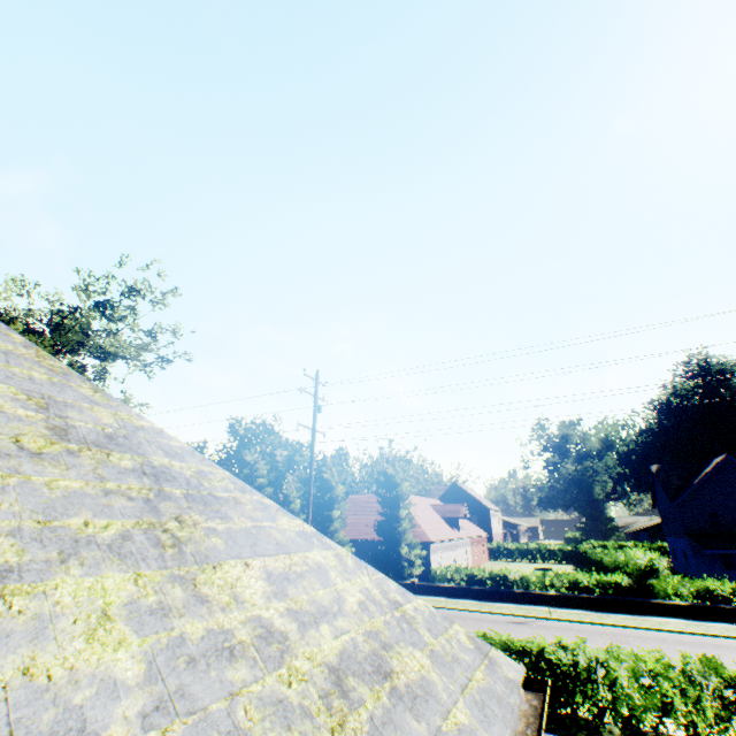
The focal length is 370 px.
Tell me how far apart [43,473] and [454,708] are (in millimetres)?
2909

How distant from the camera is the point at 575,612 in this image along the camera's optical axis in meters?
21.2

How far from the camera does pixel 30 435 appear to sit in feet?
7.35

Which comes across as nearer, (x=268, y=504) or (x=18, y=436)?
(x=18, y=436)

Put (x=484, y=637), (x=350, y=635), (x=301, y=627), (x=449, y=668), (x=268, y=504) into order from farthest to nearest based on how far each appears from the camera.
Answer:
(x=484, y=637) → (x=268, y=504) → (x=449, y=668) → (x=350, y=635) → (x=301, y=627)

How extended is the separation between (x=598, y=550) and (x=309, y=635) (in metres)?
46.9

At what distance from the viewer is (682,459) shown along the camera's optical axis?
161 ft

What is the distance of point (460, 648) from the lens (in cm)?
320

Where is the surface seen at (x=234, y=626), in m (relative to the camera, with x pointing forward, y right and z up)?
(1.91, -0.69, -1.34)

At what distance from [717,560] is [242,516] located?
4910cm

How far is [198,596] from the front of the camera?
1936 millimetres

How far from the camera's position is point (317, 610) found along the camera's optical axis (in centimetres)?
245

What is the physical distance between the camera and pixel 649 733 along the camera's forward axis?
8.98 m

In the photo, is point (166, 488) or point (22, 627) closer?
point (22, 627)

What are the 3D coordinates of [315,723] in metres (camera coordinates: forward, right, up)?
(1.70, -0.24, -1.64)

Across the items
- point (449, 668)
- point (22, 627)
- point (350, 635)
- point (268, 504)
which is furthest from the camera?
point (268, 504)

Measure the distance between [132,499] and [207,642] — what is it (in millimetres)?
1021

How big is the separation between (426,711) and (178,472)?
92.0 inches

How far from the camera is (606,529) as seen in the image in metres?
76.8

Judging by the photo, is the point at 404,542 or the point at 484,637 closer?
the point at 484,637

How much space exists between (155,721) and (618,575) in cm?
2918

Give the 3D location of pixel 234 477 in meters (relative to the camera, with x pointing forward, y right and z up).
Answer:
(3.42, -1.25, -1.02)

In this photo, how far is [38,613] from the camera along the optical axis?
4.58 feet
